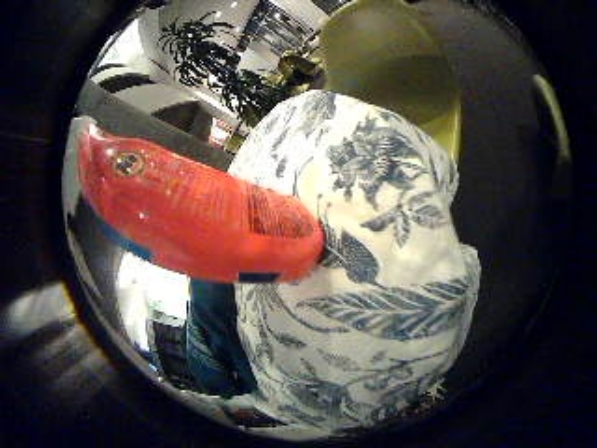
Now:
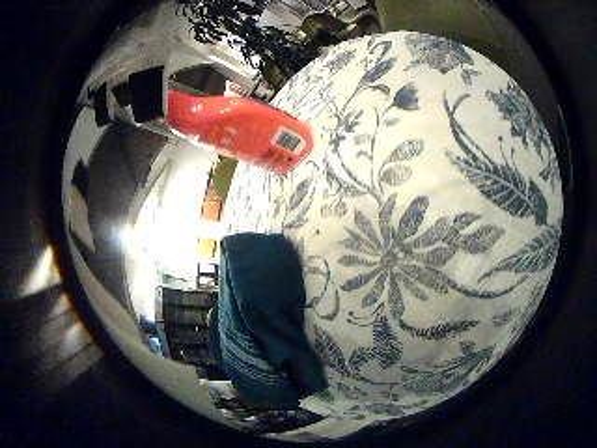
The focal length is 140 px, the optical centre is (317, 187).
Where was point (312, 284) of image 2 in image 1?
[237, 298]
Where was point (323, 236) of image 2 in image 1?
hidden
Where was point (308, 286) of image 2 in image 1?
[236, 299]
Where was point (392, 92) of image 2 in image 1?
[277, 161]
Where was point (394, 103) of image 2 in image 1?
[275, 171]
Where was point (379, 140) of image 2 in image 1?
hidden
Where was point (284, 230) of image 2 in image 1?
hidden
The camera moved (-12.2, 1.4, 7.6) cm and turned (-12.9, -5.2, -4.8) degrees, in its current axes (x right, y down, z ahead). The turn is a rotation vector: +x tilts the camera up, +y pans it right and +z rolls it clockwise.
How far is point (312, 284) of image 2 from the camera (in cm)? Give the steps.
In image 1: (237, 298)
Lens distortion: too large to triangulate
Depth by eye ≈ 14.2 cm
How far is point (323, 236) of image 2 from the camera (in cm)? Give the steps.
In image 1: hidden, so can't triangulate
Depth by eye ≈ 15.0 cm
